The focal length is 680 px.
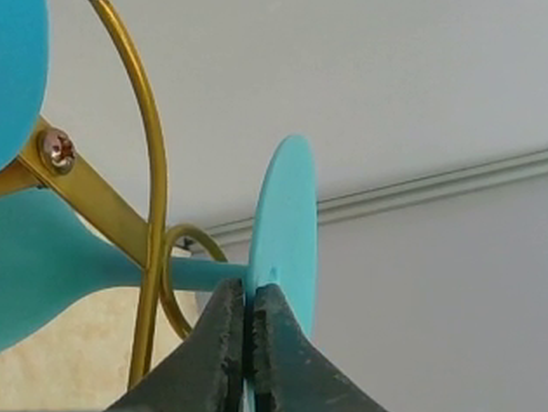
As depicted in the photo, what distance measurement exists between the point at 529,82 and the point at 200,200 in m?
0.433

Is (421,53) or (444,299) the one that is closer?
(421,53)

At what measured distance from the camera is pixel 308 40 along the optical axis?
0.551 metres

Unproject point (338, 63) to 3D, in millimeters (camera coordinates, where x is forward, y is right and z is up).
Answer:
(597, 56, 125)

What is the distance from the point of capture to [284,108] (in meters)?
0.670

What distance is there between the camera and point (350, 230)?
1012mm

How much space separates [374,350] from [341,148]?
320 millimetres

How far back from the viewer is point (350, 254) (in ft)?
3.299

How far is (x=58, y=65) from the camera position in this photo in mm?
517

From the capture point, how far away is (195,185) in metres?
0.844

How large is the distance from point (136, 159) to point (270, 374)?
2.159ft

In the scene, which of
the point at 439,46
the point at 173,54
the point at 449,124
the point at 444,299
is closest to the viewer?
the point at 173,54

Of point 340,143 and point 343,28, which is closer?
point 343,28

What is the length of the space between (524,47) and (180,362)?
610mm

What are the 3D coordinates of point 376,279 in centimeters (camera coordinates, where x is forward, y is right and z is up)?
(98.7, 14.7, -10.5)

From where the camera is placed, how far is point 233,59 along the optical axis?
22.00 inches

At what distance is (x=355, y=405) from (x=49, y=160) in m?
0.072

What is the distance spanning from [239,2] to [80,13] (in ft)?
0.361

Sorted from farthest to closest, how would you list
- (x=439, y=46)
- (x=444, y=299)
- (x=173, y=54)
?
1. (x=444, y=299)
2. (x=439, y=46)
3. (x=173, y=54)

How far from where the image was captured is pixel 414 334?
3.131 feet

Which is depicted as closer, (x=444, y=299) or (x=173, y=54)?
(x=173, y=54)

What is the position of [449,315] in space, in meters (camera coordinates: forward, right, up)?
(0.946, 0.242, -0.151)

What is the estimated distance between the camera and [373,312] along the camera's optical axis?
3.209 feet
